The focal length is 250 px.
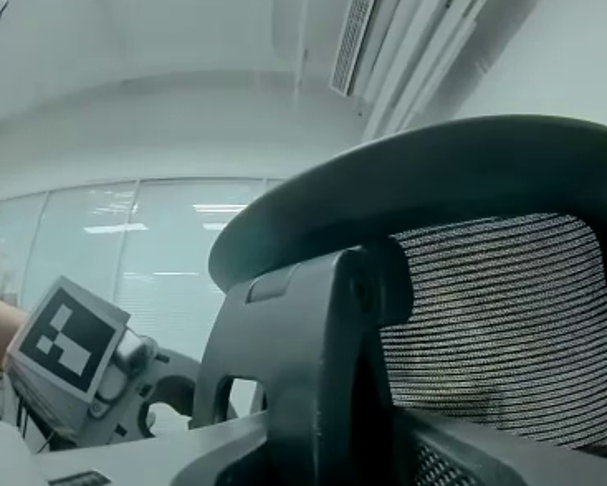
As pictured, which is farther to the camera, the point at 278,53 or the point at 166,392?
the point at 278,53

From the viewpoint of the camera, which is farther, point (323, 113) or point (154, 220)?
point (323, 113)

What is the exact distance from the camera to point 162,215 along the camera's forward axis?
1843mm

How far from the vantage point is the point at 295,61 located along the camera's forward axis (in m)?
2.013

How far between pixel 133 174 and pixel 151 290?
0.988m

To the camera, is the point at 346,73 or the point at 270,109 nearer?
the point at 346,73

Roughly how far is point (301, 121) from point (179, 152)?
1.079m

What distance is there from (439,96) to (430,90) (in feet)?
1.203

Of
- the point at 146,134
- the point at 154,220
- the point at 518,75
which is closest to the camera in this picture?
the point at 518,75

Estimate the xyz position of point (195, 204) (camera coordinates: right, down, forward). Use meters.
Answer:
(-0.812, -0.300, 1.893)

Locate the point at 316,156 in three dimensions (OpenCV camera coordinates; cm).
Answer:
(9.7, -74.0, 211.8)

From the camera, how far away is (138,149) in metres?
2.022

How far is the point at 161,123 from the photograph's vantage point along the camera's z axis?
6.981 ft

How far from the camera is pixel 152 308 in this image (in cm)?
159.0

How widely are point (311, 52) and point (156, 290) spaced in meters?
2.178

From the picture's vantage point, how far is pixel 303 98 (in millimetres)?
2322

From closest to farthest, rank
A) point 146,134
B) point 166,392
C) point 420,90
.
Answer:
point 166,392
point 420,90
point 146,134

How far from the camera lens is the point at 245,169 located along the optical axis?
6.609ft

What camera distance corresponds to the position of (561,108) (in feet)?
2.320

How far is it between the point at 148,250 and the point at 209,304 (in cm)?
62.0

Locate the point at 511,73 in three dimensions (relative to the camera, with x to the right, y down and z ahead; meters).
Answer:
(1.098, -1.024, 0.991)

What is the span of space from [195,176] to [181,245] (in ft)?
1.863

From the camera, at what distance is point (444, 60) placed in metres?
1.290
